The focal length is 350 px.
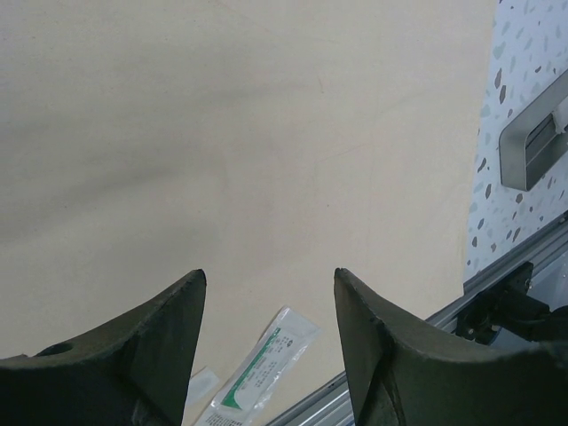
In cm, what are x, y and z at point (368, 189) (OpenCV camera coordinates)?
(7.0, -2.4, 30.8)

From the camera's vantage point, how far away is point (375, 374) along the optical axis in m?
0.09

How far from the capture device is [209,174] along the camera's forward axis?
0.22 metres

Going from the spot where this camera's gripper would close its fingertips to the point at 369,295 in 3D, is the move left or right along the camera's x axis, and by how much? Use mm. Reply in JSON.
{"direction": "right", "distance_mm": 33}

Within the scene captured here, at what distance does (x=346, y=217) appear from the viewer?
0.30 meters

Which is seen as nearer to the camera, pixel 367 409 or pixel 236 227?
pixel 367 409

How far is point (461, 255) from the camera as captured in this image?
0.44 metres

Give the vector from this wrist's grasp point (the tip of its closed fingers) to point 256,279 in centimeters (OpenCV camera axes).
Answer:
(-1.8, 2.5, 12.3)

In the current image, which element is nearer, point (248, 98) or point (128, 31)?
point (128, 31)

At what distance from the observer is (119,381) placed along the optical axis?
0.07 m

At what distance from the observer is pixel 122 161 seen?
0.19 meters

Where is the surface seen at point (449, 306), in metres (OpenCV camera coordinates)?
(0.226, 0.128, 0.486)

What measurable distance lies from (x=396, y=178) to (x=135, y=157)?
227 millimetres

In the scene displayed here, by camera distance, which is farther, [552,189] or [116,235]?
[552,189]

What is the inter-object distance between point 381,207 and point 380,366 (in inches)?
10.11

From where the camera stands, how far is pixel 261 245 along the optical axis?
0.863ft

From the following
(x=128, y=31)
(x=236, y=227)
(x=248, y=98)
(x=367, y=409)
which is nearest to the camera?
(x=367, y=409)

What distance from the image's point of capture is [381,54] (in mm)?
266

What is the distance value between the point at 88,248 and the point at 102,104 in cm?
8.0

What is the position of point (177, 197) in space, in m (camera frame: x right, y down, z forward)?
(-0.070, -0.012, 0.216)

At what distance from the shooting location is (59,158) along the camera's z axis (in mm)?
175

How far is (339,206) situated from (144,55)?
0.596ft

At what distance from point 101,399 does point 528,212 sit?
622 millimetres

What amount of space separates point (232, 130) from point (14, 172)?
0.12 meters

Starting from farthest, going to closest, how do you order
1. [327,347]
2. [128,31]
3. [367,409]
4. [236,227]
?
[327,347] → [236,227] → [128,31] → [367,409]

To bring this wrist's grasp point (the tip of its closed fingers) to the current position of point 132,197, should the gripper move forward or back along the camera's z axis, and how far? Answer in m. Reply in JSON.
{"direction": "forward", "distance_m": 0.053}

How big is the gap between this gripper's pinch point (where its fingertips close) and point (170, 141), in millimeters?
106
